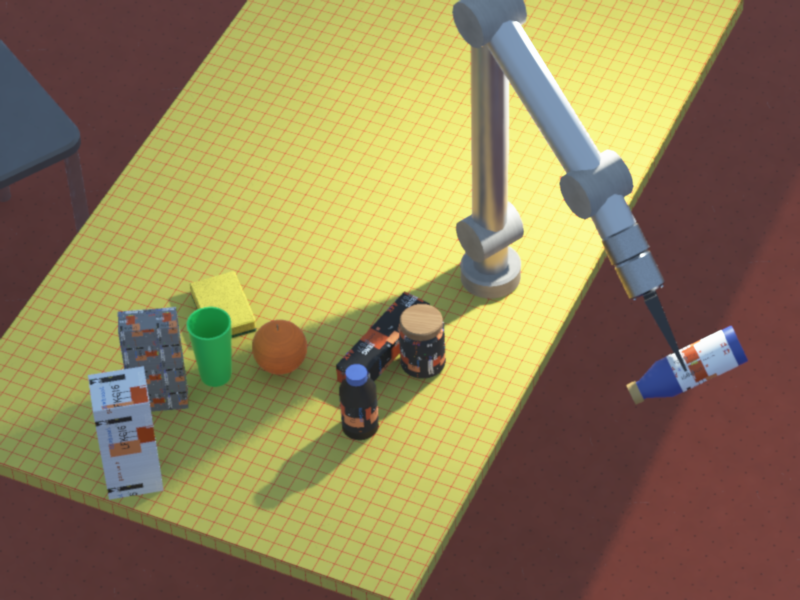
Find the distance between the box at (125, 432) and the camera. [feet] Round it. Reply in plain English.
Estimated at 13 ft.
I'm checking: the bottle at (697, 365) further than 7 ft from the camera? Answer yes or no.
Yes.
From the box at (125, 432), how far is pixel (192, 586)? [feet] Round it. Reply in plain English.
Around 3 ft.
